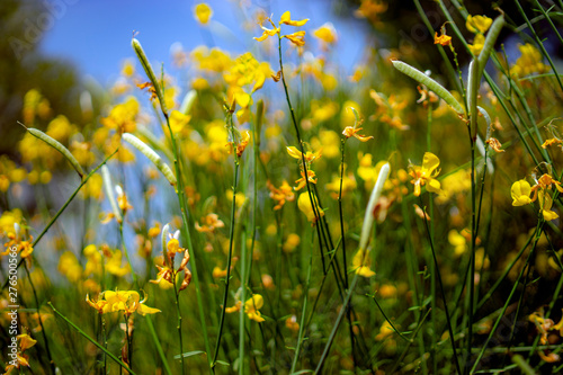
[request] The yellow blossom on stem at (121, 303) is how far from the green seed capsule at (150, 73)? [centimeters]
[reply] about 17.0 cm
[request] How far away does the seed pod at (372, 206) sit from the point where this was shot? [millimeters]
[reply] about 305 mm
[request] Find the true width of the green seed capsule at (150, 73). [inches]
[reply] about 0.2 in
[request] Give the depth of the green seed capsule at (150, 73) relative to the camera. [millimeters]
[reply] about 382 mm
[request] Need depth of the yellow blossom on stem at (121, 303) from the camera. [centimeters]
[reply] about 37.1 cm
